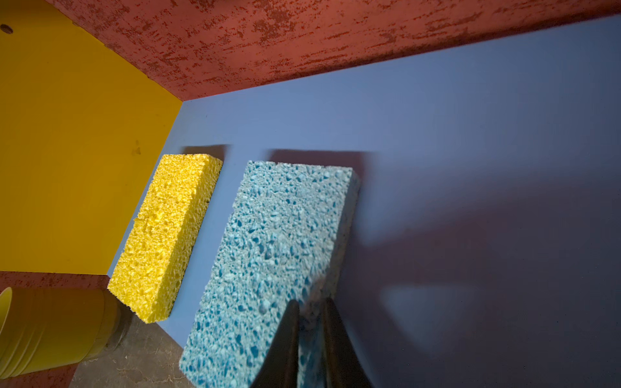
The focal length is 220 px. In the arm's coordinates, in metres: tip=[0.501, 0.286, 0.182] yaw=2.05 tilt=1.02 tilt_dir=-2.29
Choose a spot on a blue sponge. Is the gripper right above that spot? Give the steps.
Blue sponge: pixel (268, 262)
Spot straight below the gripper: (304, 313)
Offset right in the picture ≈ -0.018 m
Offset up in the picture ≈ 0.021 m
Picture right, in the arm's axes = (cos(yaw), sin(yaw)) = (cos(2.05), sin(2.05)) = (-0.461, 0.887)
Picture up, in the arm's axes = (-sin(yaw), cos(yaw)) = (-0.887, -0.461)
Move = offset right · picture right + offset up · picture up = -0.018 · (-0.461, 0.887) + 0.021 · (-0.887, -0.461) = (-0.010, -0.026) m
Target = tip + move = (0.501, 0.286) + (-0.010, -0.026) = (0.491, 0.260) m
Distance to move = √((-0.010)² + (-0.026)²) = 0.028 m
Lined up (within 0.02 m)? 0.028 ≥ 0.02, so no
